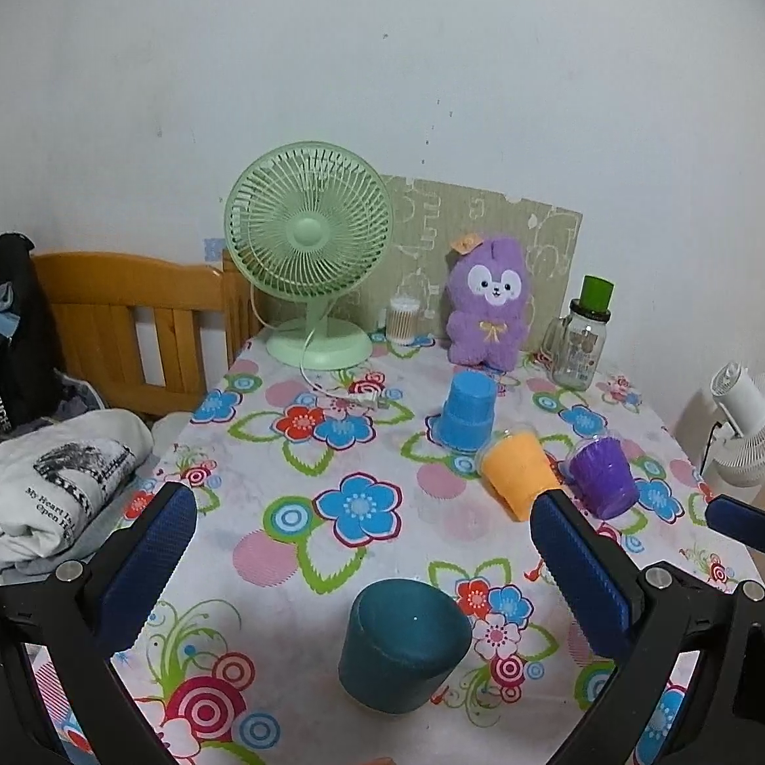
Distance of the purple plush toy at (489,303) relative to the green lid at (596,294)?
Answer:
179mm
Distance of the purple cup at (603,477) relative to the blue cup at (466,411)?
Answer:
171mm
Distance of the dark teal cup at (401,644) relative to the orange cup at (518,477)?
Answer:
241mm
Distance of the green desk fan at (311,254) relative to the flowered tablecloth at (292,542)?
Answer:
335mm
